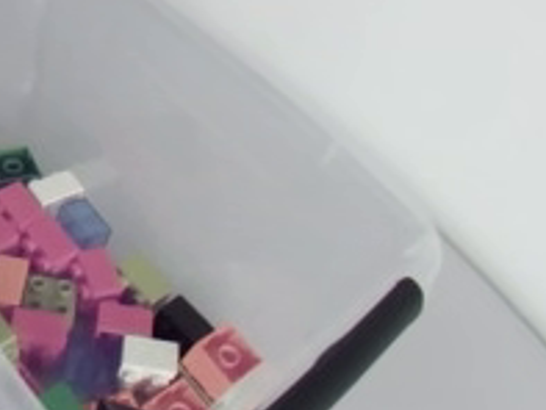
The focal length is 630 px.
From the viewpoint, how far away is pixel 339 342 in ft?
0.682

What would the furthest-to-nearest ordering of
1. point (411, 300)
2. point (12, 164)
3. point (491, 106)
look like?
point (491, 106) > point (12, 164) > point (411, 300)

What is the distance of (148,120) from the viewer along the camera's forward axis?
0.342 metres

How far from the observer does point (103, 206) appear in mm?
393

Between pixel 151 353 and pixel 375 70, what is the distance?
12.94 inches

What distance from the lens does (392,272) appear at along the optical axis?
0.269 meters

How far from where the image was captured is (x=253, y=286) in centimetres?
34.1

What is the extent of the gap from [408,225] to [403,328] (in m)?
0.054

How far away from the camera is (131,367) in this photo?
32.8cm

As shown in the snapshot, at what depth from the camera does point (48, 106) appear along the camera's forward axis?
386 millimetres

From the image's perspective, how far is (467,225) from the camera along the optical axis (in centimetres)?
56.0

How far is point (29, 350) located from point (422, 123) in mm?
380

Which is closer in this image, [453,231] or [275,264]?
[275,264]

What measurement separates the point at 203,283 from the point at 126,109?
11.0 cm

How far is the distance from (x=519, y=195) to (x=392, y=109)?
134mm

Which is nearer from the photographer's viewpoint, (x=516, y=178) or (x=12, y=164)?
(x=12, y=164)

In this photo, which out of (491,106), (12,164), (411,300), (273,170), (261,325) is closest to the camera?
(411,300)

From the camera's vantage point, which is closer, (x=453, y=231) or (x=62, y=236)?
(x=62, y=236)

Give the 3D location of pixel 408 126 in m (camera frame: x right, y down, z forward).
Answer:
(0.124, -0.069, 0.553)

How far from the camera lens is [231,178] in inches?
12.73

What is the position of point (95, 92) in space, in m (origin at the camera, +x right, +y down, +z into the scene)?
(-0.102, -0.067, 0.357)

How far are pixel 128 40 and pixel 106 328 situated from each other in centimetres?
15.9

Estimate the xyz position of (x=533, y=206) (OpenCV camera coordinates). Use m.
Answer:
(0.228, -0.003, 0.511)
